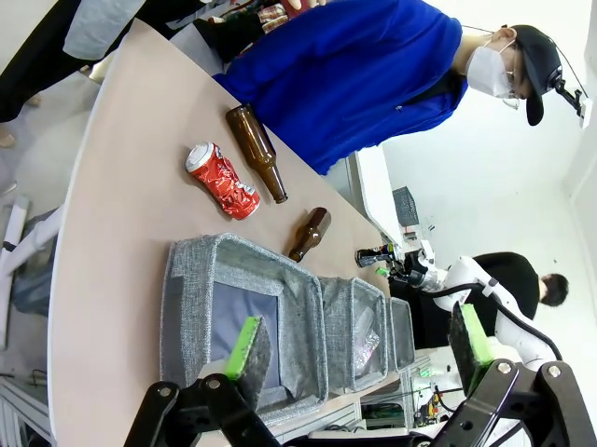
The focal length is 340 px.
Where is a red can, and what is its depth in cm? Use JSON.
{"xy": [223, 180], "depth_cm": 46.6}
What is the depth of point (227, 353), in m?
0.433
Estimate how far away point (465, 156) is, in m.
2.981
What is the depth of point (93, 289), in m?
0.293
